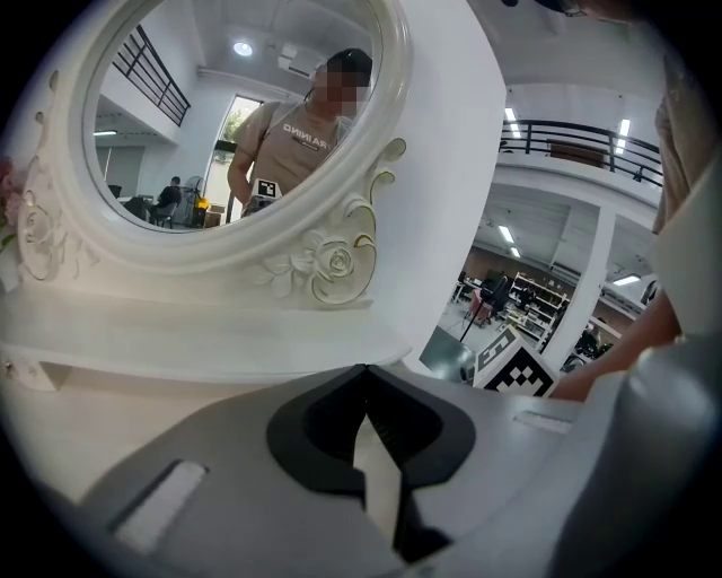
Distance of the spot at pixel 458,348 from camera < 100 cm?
no
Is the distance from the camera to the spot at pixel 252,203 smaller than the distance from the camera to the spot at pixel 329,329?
yes
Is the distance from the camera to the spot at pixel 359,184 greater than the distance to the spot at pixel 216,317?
yes
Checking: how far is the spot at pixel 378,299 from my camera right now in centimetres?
40.2
